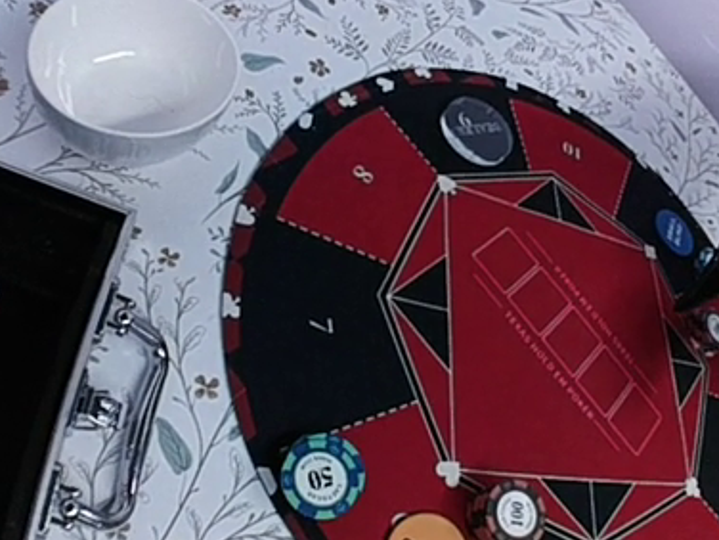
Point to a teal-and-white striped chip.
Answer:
(322, 473)

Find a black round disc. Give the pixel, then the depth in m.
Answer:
[477, 131], 0.496 m

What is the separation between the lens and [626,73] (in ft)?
2.146

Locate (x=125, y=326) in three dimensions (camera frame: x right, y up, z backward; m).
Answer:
(-0.113, -0.027, -0.300)

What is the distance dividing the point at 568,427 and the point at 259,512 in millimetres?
210

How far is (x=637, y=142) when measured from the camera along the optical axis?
0.595 m

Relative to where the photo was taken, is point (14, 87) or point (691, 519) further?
point (691, 519)

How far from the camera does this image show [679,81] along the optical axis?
705mm

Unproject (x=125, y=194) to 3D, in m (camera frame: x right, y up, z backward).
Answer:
(-0.136, 0.042, -0.359)

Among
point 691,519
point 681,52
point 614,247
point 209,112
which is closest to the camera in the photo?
point 209,112

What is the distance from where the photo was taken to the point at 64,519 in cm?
24.9

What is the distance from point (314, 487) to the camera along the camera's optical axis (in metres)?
0.307

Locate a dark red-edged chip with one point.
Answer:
[507,516]

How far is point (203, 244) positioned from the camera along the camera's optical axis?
0.365 meters

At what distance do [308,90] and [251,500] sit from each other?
0.915ft

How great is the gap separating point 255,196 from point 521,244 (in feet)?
0.640

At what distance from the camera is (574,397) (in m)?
0.416

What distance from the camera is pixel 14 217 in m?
0.306

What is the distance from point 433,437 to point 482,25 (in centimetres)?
39.5

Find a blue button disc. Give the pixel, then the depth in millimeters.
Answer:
(675, 232), 548 millimeters

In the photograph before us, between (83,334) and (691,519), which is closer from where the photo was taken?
(83,334)
